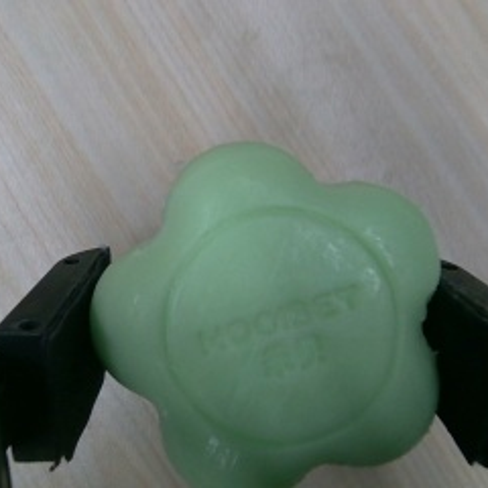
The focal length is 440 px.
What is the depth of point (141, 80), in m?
0.122
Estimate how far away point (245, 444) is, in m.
0.061
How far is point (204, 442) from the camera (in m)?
0.062
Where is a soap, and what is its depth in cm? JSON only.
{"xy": [259, 310], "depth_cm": 6.0}
